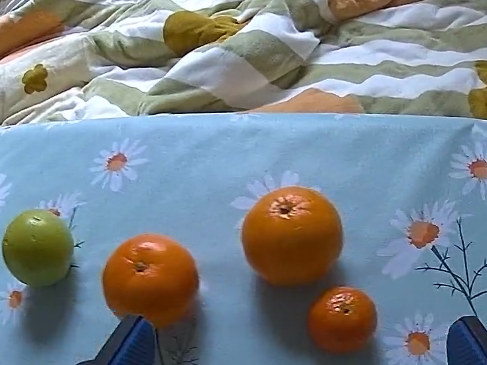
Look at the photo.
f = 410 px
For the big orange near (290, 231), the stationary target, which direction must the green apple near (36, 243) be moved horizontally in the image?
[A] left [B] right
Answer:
[B] right
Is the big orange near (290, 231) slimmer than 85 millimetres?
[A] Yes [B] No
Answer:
[A] Yes
